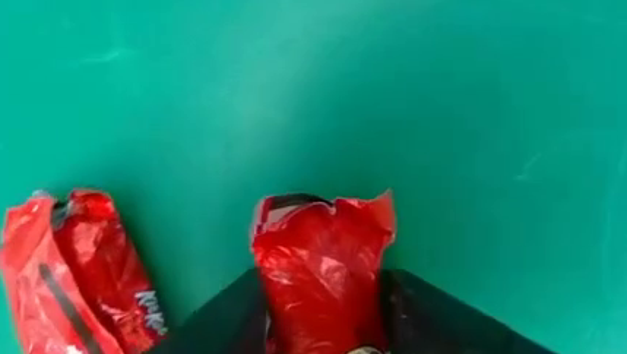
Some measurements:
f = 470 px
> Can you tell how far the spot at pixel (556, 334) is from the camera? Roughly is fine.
Approximately 10 centimeters
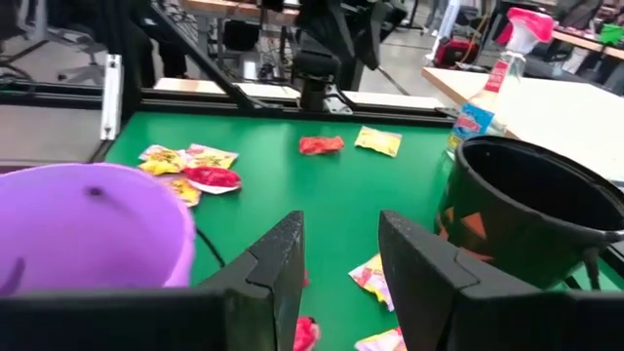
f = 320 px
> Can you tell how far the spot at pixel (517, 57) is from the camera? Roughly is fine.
Approximately 50 centimeters
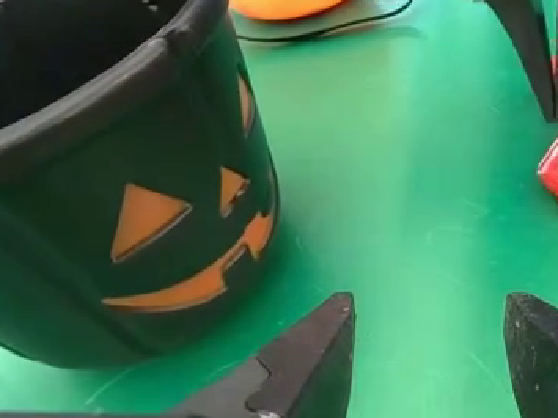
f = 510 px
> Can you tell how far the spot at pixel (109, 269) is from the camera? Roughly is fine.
Approximately 18 centimeters
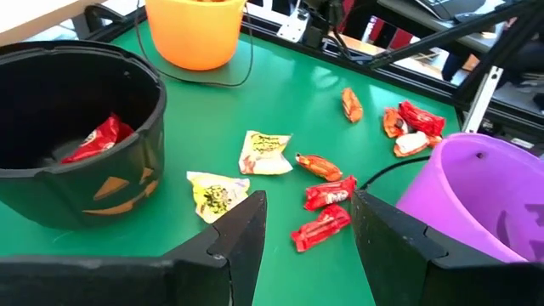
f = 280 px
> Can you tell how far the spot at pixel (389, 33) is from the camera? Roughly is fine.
Approximately 117 centimeters
